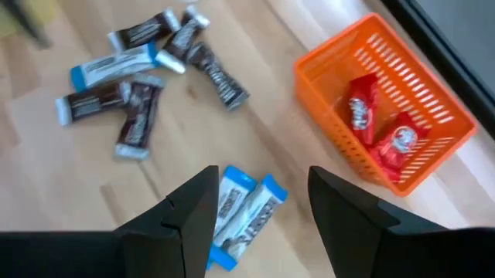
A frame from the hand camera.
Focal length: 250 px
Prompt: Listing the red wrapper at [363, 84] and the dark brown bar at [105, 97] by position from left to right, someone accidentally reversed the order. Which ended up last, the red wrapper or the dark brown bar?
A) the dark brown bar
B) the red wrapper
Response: A) the dark brown bar

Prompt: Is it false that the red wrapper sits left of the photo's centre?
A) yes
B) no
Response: A) yes

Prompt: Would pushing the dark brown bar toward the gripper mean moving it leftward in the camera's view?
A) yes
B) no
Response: B) no

